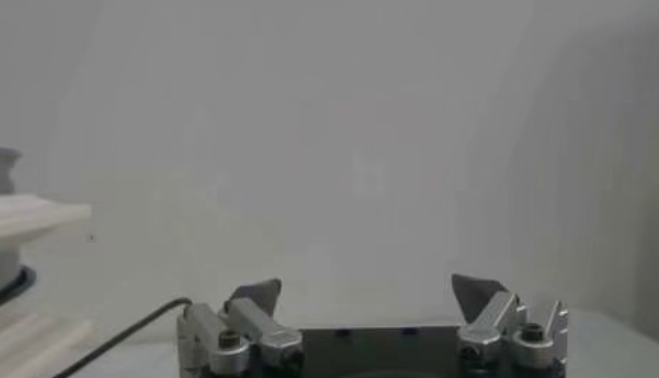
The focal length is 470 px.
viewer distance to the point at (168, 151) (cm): 56.4
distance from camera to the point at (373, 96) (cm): 57.5
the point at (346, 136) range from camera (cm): 57.5
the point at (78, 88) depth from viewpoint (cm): 55.6
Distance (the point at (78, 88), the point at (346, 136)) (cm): 31.9
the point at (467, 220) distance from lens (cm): 58.5
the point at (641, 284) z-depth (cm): 60.0
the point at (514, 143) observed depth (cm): 58.8
